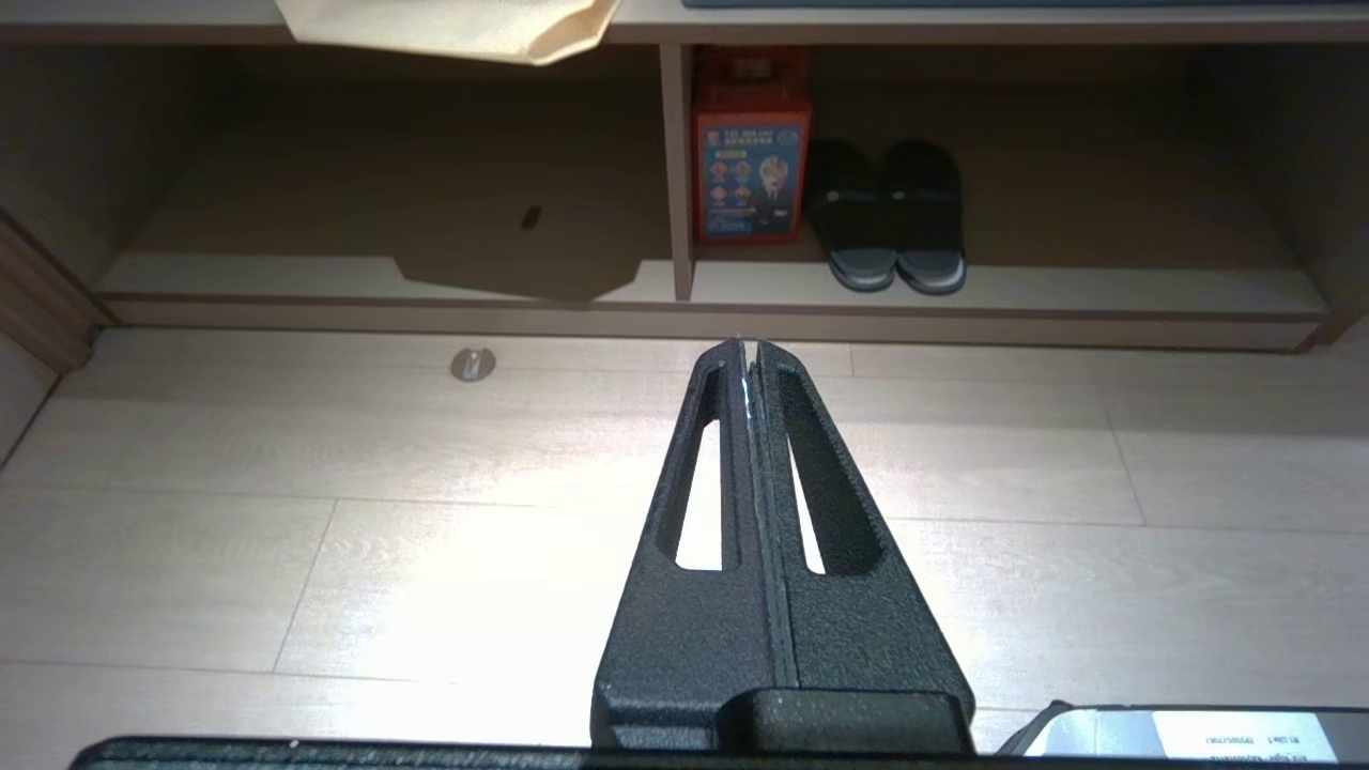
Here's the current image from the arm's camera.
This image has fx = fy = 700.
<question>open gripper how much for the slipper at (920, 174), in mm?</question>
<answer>Approximately 94 millimetres.</answer>
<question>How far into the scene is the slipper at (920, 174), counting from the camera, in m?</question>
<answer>Approximately 0.947 metres.</answer>
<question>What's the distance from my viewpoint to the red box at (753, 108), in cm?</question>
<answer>Approximately 79.1 centimetres.</answer>
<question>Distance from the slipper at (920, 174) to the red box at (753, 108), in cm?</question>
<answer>Approximately 29.1 centimetres.</answer>
